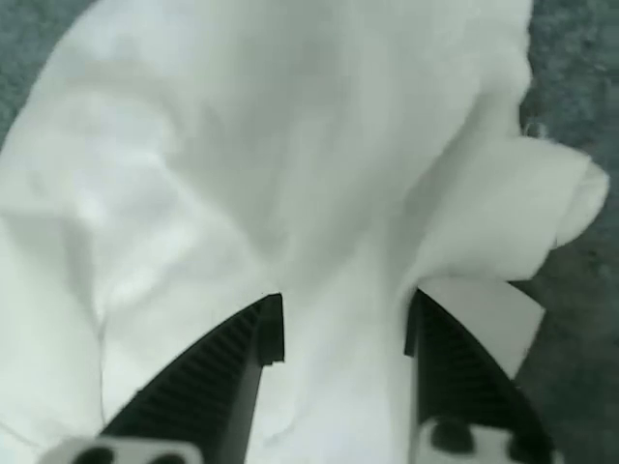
Weighing the spot at pixel (465, 408) against the spot at pixel (242, 58) for camera distance, the nearer is the spot at pixel (465, 408).
Weighing the spot at pixel (318, 127) against the spot at pixel (68, 378) for camera distance, the nearer is the spot at pixel (318, 127).
Relative to the camera, the spot at pixel (591, 356) sits at a depth of 16 cm.
Looking through the camera, the spot at pixel (202, 197) is about 16 cm away.
The straight-line distance between the spot at pixel (318, 127) and the spot at pixel (242, 58) is 4 cm.
The spot at pixel (68, 378) lies at a distance from the spot at pixel (591, 356) of about 20 cm.
